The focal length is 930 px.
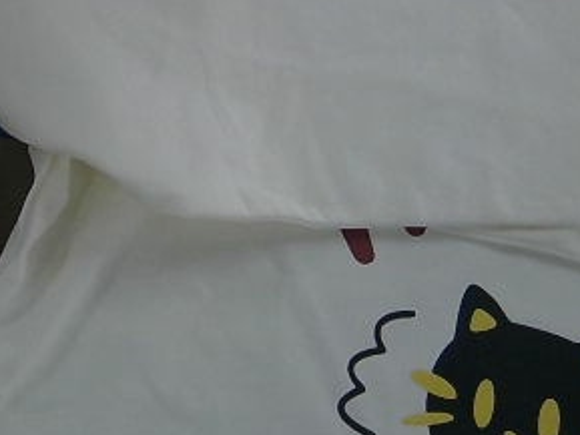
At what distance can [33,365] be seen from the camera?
0.33 metres

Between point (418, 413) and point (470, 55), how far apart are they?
0.516 ft

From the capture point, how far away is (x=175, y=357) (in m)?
0.35

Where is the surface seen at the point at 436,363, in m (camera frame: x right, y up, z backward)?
(0.057, -0.058, -0.392)

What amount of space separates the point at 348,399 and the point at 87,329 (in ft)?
0.35

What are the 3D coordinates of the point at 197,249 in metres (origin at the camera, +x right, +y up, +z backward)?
(-0.035, -0.012, -0.360)

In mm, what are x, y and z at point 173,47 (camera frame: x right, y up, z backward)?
(-46, 68, -368)

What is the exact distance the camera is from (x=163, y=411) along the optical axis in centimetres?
34.4

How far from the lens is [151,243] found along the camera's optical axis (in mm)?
352

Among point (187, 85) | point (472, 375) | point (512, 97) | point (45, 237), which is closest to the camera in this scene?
point (45, 237)

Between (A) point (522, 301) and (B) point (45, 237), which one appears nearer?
(B) point (45, 237)

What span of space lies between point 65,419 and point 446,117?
0.20m

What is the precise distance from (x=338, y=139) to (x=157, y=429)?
5.38 inches

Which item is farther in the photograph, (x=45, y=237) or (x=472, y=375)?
(x=472, y=375)

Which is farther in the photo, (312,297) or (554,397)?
(554,397)

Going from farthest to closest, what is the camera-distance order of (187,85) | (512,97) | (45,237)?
(512,97), (187,85), (45,237)

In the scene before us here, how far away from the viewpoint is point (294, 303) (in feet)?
1.22

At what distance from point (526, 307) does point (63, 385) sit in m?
0.20

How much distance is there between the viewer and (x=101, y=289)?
342mm

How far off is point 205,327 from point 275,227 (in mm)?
49

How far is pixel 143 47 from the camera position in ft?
1.19

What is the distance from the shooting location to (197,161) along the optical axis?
358 mm

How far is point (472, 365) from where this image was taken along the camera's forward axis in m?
0.40
